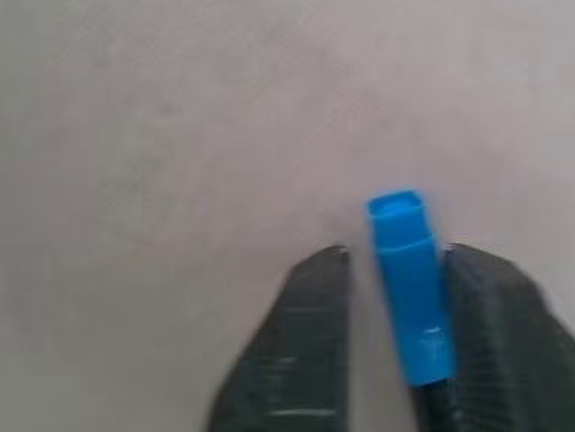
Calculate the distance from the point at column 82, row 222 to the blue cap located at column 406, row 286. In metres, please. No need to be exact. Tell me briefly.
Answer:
approx 0.06 m
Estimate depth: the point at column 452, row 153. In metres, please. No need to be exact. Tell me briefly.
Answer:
Close to 0.10 m.
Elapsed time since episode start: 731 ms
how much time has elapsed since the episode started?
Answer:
731 ms have elapsed since the episode started.
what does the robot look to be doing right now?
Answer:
Gripping a capped, pen-like object
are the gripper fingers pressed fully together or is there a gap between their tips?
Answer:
There is a gap between the fingertips.
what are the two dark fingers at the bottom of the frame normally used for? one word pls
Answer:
Gripping
